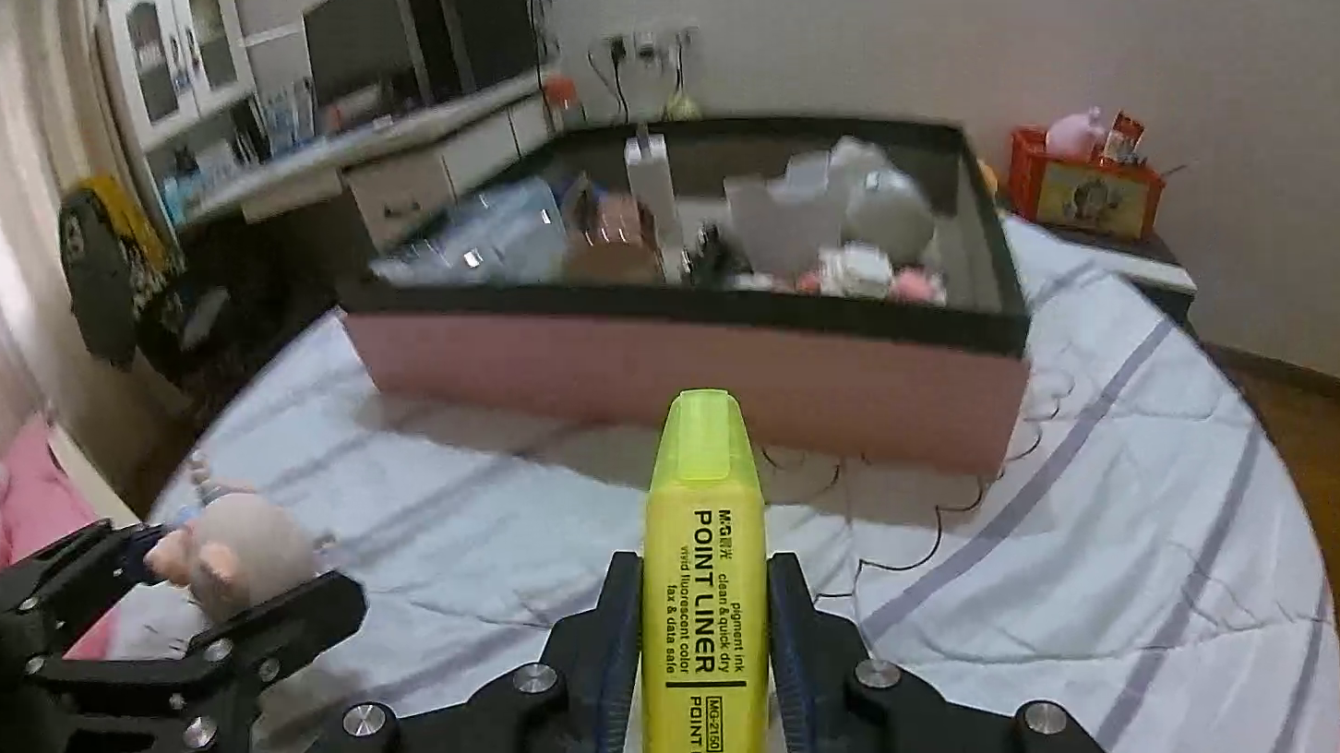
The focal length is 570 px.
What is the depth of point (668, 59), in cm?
112.7
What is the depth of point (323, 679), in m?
0.134
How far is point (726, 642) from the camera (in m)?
0.100
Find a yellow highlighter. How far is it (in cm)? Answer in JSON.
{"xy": [703, 656], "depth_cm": 9.9}
